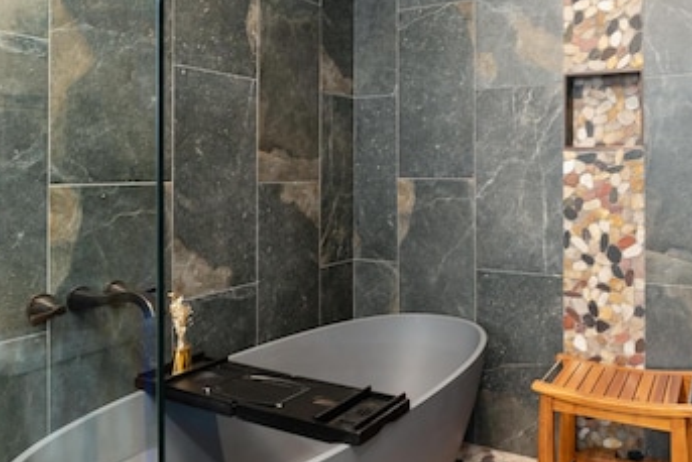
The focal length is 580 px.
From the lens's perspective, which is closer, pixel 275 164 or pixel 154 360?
pixel 154 360

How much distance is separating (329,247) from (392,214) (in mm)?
300

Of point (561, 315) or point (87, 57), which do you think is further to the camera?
point (561, 315)

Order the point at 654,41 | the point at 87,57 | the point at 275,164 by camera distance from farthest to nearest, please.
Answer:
the point at 275,164
the point at 654,41
the point at 87,57

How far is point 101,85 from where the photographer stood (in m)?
0.92

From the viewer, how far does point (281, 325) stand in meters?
2.31

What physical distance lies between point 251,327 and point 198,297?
0.27 meters

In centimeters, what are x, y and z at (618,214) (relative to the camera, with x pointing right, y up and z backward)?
(99, 6, -198)

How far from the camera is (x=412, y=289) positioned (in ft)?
8.18

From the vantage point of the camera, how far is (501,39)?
215 cm

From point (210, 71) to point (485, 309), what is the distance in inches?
54.0

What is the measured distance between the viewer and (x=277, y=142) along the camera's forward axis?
2235 millimetres

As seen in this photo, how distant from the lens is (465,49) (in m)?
2.24

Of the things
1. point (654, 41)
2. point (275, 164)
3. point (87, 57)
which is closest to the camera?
point (87, 57)

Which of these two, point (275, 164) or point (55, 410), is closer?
point (55, 410)

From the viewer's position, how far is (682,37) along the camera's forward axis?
70.3 inches

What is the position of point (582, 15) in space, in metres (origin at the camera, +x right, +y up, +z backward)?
(0.88, 0.80, -1.97)

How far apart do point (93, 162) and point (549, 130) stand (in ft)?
5.47

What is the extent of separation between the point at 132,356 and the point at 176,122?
42.1 inches

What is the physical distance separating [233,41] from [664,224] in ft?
5.41

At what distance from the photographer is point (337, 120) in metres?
2.49

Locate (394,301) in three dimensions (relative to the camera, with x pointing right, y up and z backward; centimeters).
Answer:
(23, -30, -255)

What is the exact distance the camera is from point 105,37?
91 cm
